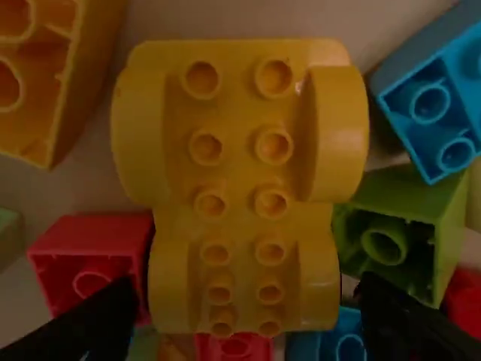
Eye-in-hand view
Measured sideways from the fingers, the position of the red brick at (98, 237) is 1.8 in left.
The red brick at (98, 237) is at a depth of 3.5 in.
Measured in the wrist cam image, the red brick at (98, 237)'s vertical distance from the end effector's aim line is 0.8 in up.
